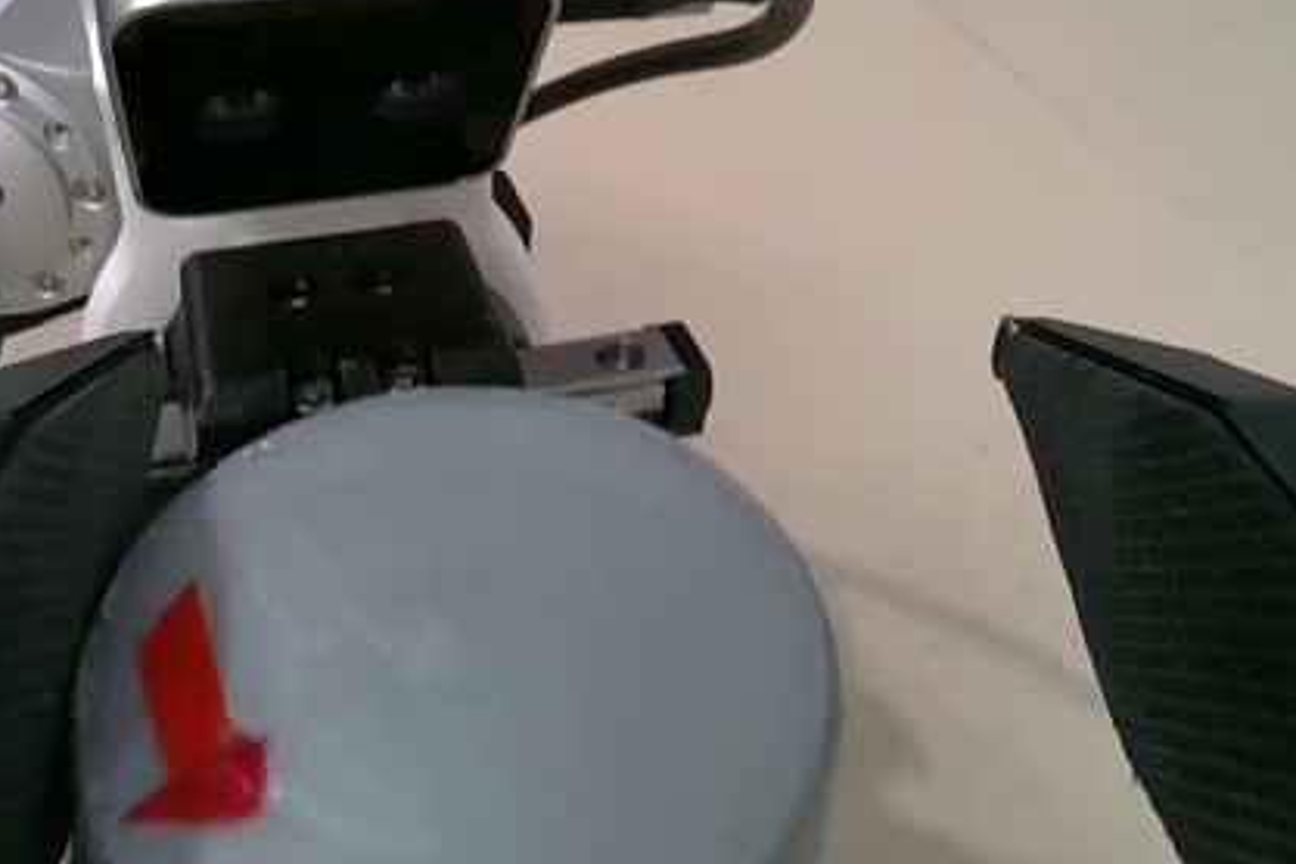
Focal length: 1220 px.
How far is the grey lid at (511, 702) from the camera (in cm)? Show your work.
Real size ≈ 4.6 cm
Edges: (76, 702), (837, 702)
Size in the image = 837 - 76 = 761 px
Distance = focal length * real size / size in the image = 1220 * 4.6 / 761 = 7.4 cm
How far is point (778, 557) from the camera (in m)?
0.079
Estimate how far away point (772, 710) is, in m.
0.070
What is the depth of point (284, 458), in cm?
8.6
